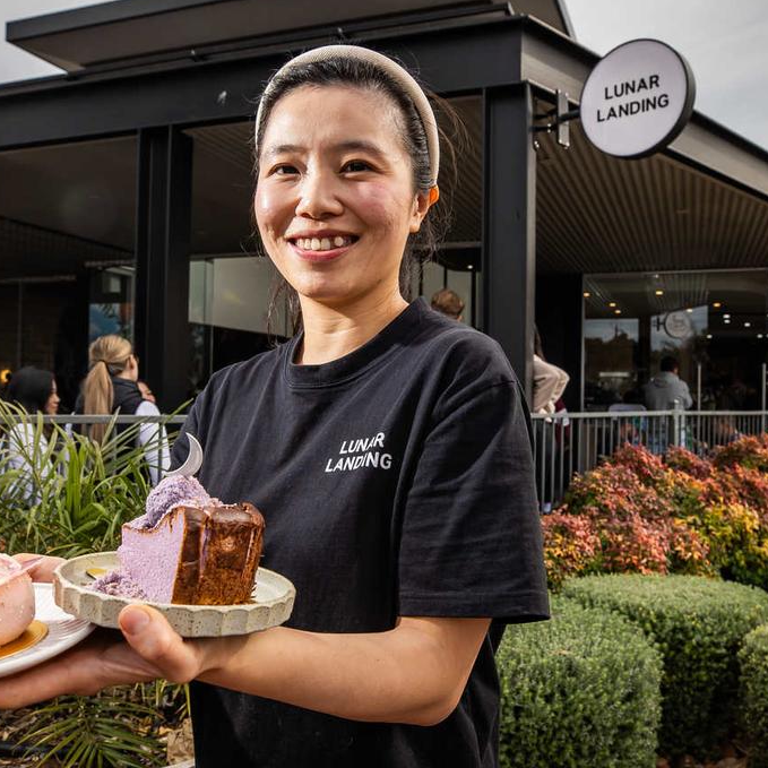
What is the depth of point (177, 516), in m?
0.819
